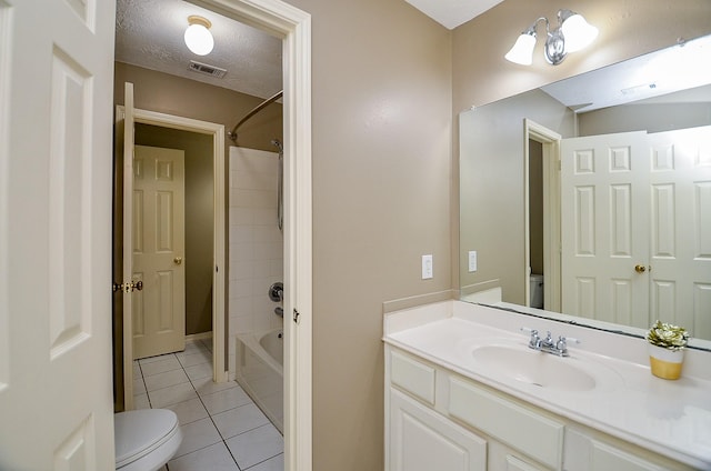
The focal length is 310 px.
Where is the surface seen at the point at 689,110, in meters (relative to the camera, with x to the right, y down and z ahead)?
(1.14, -0.43, 1.06)

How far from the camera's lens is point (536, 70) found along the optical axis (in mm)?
1413

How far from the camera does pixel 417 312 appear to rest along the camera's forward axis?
155 cm

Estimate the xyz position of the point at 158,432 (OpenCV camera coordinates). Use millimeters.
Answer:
(-863, 863, 1359)

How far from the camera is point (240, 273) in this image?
8.95 feet

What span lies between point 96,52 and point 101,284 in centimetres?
60

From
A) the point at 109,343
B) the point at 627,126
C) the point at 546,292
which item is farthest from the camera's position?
the point at 546,292

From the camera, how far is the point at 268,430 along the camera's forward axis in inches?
80.4

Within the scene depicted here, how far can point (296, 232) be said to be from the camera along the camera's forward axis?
121 cm

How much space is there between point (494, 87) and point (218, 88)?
214 cm

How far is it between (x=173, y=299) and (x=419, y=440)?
300 cm

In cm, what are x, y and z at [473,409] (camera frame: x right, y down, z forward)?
(40, 60, 106)

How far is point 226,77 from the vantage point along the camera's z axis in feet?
7.92

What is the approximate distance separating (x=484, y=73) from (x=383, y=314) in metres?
1.32

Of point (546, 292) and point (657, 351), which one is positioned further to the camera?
point (546, 292)

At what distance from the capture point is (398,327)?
1.48 metres

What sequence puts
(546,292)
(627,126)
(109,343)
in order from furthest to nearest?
(546,292) > (627,126) > (109,343)

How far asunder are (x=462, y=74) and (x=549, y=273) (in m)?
1.13

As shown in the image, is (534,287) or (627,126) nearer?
(627,126)

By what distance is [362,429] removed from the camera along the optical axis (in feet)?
4.58

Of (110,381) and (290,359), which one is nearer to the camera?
(110,381)

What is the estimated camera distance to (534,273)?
148 centimetres

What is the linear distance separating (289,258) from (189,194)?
9.76 ft
